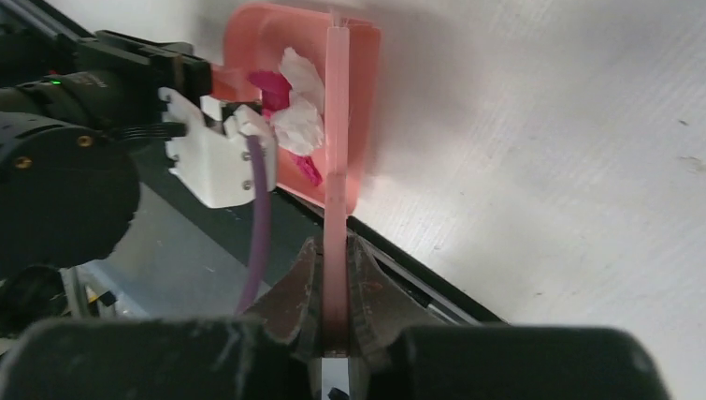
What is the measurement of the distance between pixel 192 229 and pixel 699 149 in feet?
1.616

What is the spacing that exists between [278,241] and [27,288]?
247.5 centimetres

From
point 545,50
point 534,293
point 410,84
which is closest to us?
point 545,50

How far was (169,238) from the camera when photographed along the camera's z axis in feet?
1.816

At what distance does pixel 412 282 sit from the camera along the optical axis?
35.6 centimetres

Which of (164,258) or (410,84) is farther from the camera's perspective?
(164,258)

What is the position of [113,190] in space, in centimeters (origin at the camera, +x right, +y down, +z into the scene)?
(-10.5, -0.4, 17.3)

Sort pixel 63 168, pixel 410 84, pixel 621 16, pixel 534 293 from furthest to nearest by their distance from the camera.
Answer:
pixel 534 293
pixel 410 84
pixel 621 16
pixel 63 168

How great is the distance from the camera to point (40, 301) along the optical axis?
216.9cm

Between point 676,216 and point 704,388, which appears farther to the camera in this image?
point 704,388

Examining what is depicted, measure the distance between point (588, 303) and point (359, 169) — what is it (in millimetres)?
190

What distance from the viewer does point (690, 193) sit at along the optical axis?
222 mm

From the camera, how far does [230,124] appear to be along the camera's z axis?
0.735 feet

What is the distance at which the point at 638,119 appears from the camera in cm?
21.9

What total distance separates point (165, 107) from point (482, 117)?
20.0cm

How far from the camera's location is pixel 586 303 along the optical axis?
280mm

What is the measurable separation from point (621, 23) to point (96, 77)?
11.41 inches

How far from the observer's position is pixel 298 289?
93mm

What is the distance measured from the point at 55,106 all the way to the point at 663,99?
31.8cm

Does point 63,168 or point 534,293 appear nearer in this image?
point 63,168

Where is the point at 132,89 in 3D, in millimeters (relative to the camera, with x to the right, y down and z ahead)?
(-136, -68, 242)

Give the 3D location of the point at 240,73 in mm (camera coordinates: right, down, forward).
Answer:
(-93, -104, 330)

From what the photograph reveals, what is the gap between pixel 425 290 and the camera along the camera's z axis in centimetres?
35.2
